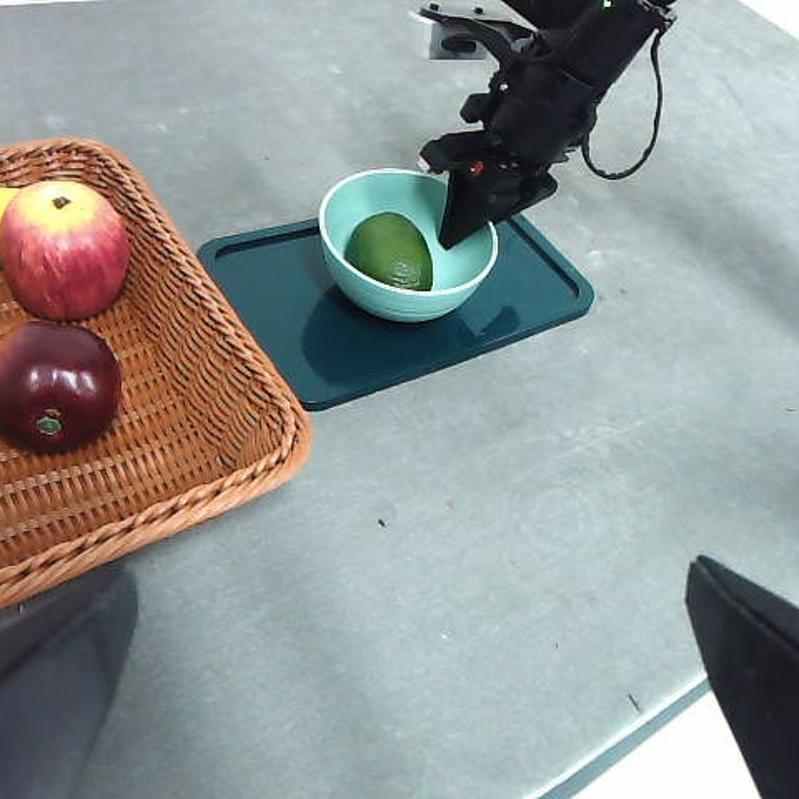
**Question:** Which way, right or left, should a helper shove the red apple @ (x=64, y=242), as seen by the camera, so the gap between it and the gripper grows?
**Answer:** left

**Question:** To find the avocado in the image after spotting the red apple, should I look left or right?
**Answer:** right

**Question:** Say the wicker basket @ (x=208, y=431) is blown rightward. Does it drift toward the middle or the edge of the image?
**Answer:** the middle

